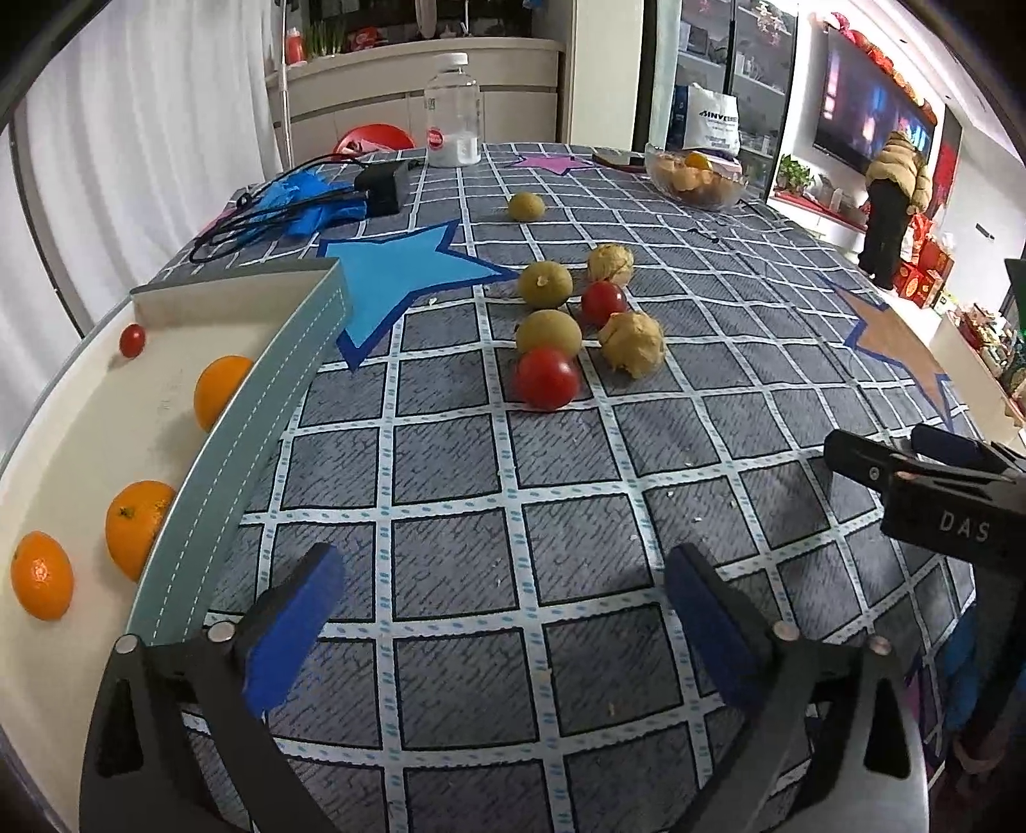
Side to side, the width of the red tomato @ [546, 380] is about 2.2 centimetres.
The z-distance from the camera to the red tomato @ [546, 380] is 13.9 centimetres.
